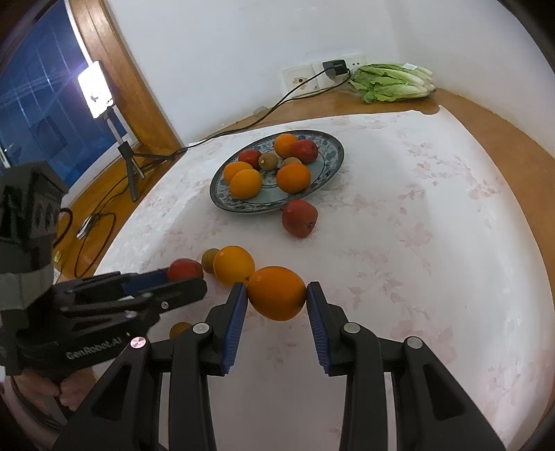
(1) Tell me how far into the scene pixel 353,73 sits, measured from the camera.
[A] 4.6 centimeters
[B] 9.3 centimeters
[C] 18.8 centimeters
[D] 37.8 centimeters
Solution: [D]
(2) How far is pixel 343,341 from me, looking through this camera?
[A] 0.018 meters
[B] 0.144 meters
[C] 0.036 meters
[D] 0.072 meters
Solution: [D]
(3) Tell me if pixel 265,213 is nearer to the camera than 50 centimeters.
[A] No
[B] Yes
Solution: [B]
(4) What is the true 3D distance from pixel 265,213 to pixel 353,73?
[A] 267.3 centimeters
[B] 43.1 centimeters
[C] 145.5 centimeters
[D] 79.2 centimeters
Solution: [B]
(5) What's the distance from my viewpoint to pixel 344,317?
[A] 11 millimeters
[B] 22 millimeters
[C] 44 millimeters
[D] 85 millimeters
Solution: [D]
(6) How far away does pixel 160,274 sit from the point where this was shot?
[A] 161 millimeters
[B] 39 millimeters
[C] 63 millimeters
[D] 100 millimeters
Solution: [A]
